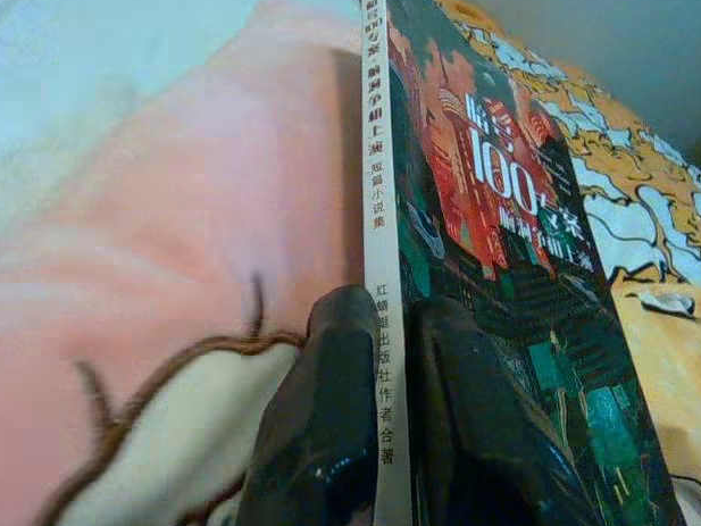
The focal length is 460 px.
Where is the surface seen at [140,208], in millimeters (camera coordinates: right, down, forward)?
(-56, -15, 125)

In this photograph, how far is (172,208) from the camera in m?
0.13

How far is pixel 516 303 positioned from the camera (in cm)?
16.0

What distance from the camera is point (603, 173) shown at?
67.1cm

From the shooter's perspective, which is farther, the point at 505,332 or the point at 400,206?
the point at 505,332

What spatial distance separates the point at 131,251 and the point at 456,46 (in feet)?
0.55

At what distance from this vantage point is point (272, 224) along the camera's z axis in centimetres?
13.7

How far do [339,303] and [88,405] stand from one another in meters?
0.05

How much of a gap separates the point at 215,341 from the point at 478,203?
0.11 m

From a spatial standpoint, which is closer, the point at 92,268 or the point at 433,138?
the point at 92,268

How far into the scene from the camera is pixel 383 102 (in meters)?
0.13

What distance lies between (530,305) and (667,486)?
84mm

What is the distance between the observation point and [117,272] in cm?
10.9

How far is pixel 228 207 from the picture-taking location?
133 millimetres

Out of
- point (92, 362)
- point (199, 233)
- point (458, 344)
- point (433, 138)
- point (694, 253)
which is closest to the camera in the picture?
point (458, 344)

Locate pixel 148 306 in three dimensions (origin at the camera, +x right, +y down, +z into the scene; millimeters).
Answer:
(-46, 10, 107)

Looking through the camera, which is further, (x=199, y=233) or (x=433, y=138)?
(x=433, y=138)

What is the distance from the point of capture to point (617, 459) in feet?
0.52

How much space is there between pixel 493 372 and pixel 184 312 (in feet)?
0.24

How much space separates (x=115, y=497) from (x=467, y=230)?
0.397 feet

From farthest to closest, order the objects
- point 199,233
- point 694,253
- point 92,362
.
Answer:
point 694,253 → point 199,233 → point 92,362

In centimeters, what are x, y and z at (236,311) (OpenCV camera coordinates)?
(-2.8, 1.2, 11.5)

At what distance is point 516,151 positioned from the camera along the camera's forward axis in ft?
0.70
